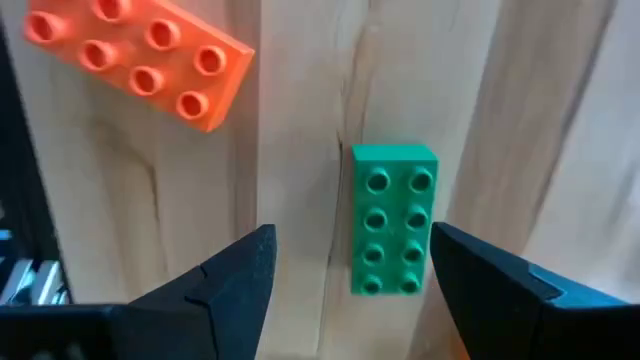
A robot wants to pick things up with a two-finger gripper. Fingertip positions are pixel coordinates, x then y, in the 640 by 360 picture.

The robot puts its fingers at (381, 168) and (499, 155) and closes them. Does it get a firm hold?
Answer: No

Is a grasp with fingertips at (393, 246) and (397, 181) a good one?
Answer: No

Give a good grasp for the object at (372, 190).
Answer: [[325, 217], [442, 215]]

